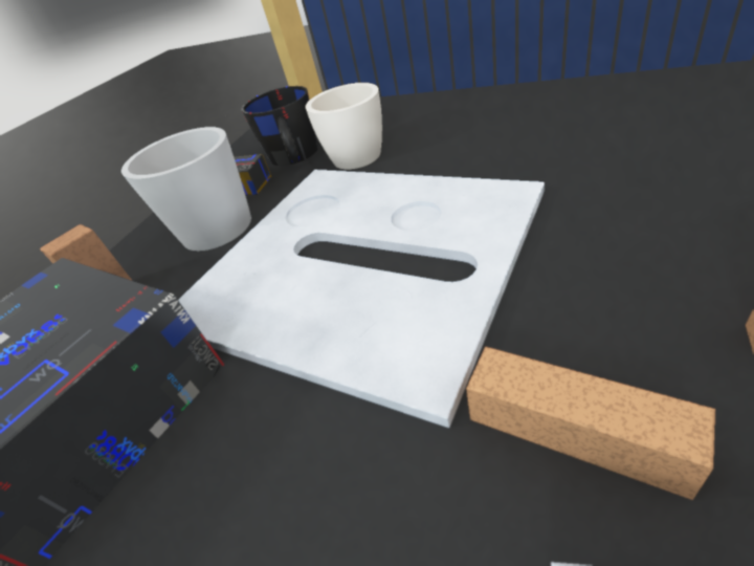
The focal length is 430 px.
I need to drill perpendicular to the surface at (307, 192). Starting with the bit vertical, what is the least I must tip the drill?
~1 deg
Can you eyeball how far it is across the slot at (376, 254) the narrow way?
~3.1 cm
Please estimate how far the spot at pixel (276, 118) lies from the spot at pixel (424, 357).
~31.2 cm
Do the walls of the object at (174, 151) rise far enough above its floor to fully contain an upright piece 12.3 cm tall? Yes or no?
no
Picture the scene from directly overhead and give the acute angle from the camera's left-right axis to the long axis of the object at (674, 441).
~30 deg
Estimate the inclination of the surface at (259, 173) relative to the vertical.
~0 deg
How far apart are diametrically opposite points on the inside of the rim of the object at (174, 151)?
~7.6 cm
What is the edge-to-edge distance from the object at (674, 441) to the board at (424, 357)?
~0.8 cm
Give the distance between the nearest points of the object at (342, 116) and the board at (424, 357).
~1.5 cm
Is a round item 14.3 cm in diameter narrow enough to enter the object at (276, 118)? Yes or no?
no
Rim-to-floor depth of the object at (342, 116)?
~5.9 cm
